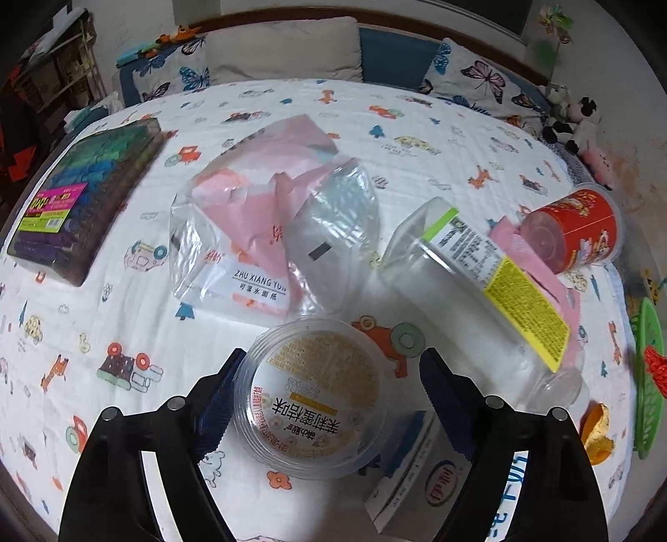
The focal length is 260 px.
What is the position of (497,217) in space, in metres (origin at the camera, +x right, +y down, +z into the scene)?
(0.155, -0.063, 0.200)

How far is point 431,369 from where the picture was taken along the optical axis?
9.2 cm

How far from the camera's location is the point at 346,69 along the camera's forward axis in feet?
2.297

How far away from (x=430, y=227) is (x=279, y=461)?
0.121 meters

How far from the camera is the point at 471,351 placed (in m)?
0.143

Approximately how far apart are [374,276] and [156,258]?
0.162 metres

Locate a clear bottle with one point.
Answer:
(479,287)

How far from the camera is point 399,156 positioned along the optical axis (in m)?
0.224

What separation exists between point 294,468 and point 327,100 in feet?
1.216

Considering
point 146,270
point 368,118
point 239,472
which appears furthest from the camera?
point 368,118

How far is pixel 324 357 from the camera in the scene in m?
0.100

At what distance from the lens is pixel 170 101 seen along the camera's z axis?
294mm

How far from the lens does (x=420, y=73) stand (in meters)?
0.731

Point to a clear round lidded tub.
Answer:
(315, 397)

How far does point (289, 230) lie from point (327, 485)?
0.140 metres

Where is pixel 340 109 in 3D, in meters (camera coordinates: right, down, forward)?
(0.009, -0.214, 0.265)

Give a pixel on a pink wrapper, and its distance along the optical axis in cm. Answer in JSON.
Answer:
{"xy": [530, 254], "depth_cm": 13.2}

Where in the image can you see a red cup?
(577,227)

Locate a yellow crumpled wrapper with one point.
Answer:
(598, 434)

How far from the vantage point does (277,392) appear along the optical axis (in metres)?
0.093

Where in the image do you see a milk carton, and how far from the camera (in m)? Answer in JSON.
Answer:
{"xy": [421, 471], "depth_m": 0.079}

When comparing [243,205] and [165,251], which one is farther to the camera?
[165,251]

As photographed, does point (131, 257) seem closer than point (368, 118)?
Yes
